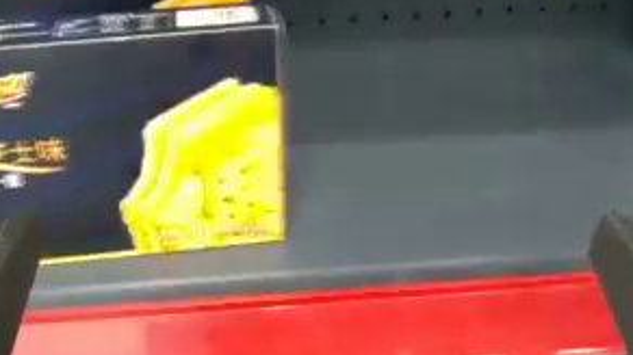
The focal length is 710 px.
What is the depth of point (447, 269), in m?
0.32
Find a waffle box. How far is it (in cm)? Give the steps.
Pixel: (94, 122)
Edges: (72, 17), (90, 259)
Size in pixels = sqrt((90 - 72)**2 + (259 - 17)**2) = 243 px
Actual size ~ 10.6 cm
Distance from the camera = focal length * actual size / size in pixels = 710 * 10.6 / 243 = 31.0 cm
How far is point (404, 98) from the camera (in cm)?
45.5
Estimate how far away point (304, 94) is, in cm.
46.2
